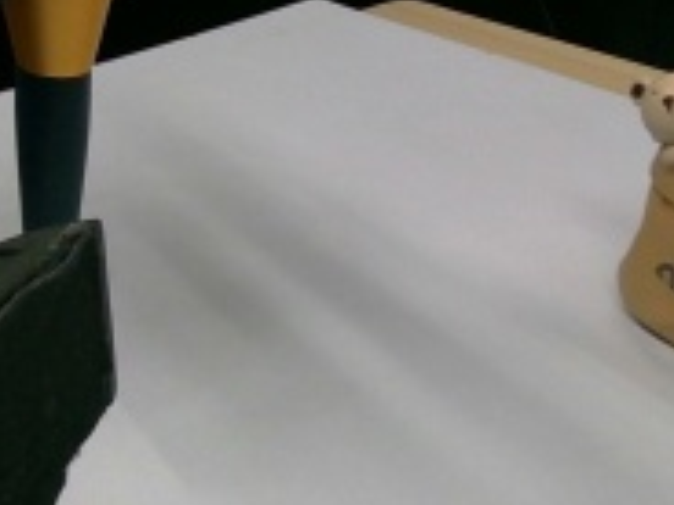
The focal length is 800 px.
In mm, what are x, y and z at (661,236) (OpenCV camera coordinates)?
(114, -6, 271)

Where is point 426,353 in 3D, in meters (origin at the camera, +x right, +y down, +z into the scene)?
(0.035, 0.038, 0.303)

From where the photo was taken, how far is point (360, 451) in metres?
0.267

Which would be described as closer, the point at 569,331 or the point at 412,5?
the point at 569,331

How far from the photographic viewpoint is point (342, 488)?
25.6 cm

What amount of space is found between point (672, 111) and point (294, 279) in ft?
0.567

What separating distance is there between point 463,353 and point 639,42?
129.3 cm

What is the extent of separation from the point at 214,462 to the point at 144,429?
0.103 feet

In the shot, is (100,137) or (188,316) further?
(100,137)

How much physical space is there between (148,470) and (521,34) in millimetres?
483

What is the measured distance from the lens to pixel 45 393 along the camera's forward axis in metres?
0.075

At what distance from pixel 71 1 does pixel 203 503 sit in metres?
0.156

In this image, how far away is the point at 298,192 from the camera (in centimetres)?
40.9

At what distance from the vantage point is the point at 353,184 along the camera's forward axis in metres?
0.411

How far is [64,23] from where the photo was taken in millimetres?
181

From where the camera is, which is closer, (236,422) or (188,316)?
(236,422)

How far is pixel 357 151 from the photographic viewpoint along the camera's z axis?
1.448 feet

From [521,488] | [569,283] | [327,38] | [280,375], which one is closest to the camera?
[521,488]

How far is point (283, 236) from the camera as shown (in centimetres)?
37.9

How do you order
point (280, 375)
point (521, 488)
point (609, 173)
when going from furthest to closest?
point (609, 173)
point (280, 375)
point (521, 488)

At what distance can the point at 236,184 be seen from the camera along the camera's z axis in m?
0.423

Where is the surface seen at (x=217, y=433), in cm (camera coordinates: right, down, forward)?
(-3.9, 6.1, 28.1)

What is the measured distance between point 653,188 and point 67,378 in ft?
0.778
